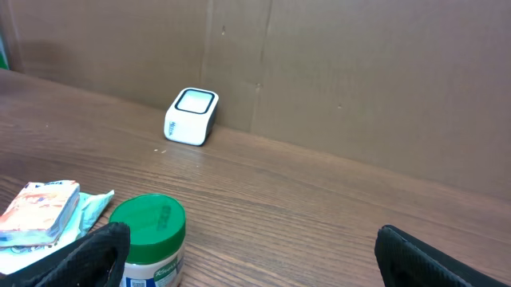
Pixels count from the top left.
**Question:** Determine whether the jar seen at x=153, y=215 is within 100 millimetres of the end-effector fingertips. True or false?
**Answer:** False.

